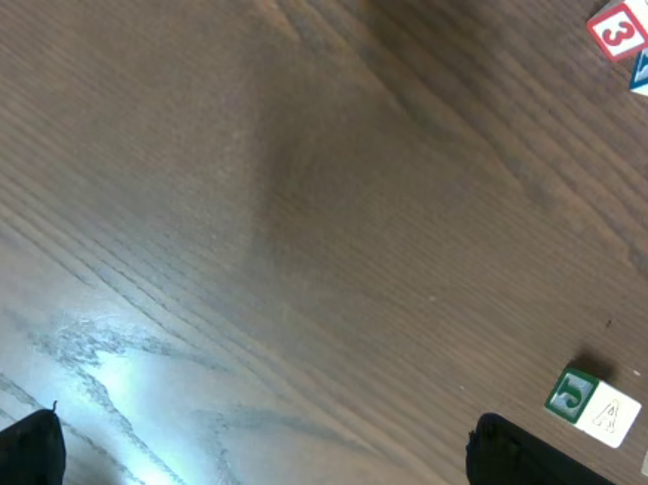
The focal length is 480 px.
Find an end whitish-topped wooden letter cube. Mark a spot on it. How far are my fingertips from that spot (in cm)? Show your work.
Where the fingertips would meet: pixel (263, 438), depth ≈ 9.5 cm
End whitish-topped wooden letter cube: pixel (584, 401), depth ≈ 27.2 cm
Forward = object depth − fingertip depth = 27.2 − 9.5 = 17.7 cm
Right of the fingertips ≈ 18.1 cm
Down from the fingertips ≈ 4.2 cm
Straight-line distance = √(forward² + right² + down²) = √(17.7² + 18.1² + 4.2²) = 25.7 cm
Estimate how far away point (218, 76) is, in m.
0.27
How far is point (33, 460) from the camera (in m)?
0.08
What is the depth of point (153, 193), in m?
0.27
